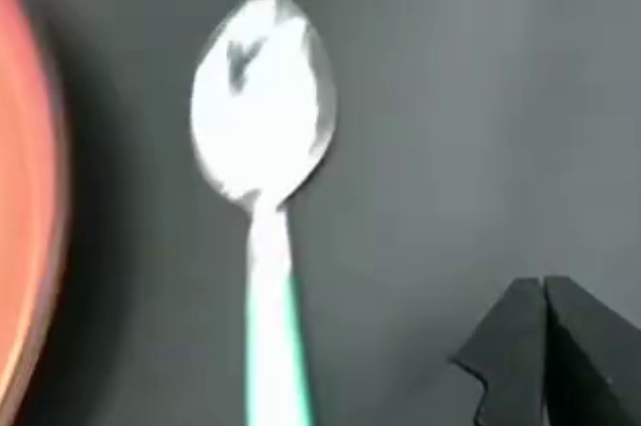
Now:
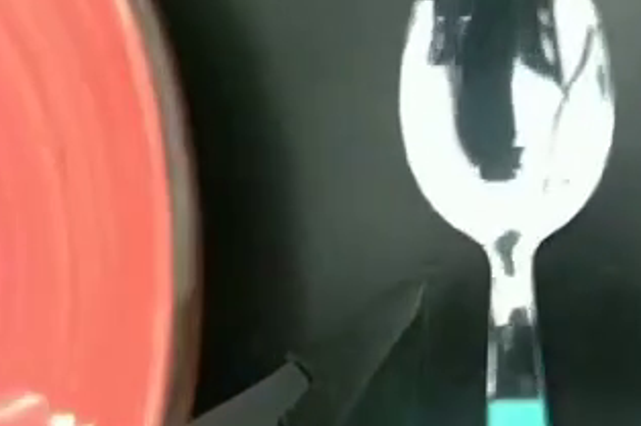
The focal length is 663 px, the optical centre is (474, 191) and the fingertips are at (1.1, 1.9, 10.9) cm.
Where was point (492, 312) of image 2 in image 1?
[251, 246]
